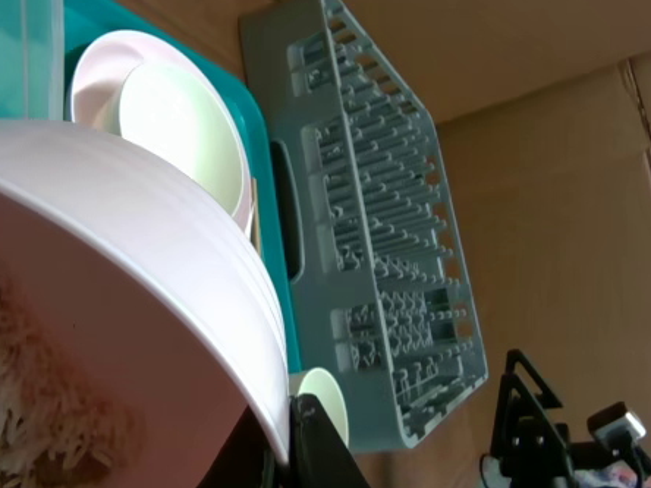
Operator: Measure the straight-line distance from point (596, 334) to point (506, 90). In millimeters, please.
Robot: Around 556mm.
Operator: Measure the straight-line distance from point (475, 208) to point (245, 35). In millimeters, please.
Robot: Around 798mm.
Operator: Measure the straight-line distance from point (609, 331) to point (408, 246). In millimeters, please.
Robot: Around 608mm.
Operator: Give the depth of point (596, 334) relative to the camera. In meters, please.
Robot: Around 1.047m.
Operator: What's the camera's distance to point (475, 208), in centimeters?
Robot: Around 117.7cm.
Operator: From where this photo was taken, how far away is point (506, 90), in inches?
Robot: Around 42.1in.
